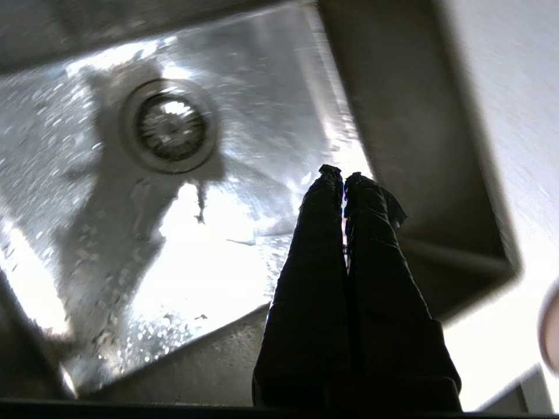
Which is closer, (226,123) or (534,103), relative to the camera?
(534,103)

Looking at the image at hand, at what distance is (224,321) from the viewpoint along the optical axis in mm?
518

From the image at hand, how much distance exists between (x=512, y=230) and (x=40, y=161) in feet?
1.74

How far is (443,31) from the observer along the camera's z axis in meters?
0.35

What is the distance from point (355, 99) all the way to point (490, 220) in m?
0.24

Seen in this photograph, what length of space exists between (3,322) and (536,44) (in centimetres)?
64.7

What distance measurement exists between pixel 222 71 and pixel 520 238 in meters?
0.41

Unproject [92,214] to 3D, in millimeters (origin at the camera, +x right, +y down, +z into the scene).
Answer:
(-225, 6, 474)

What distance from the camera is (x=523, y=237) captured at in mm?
388

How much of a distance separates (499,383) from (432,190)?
0.23 m

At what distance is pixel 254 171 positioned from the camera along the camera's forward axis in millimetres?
527

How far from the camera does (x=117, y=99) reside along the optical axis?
0.47m

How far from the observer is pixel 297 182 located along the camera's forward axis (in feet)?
1.77

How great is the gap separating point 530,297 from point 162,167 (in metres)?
0.46

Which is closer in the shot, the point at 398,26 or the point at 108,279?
the point at 398,26

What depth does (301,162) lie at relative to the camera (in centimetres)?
54.1

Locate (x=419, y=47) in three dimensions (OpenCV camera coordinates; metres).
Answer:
(0.145, -0.168, 0.384)

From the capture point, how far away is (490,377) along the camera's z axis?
0.38 meters

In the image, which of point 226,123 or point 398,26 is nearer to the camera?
point 398,26

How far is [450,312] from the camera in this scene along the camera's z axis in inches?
14.43

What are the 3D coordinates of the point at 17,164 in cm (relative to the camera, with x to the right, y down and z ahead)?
(-29.5, -5.0, 44.6)
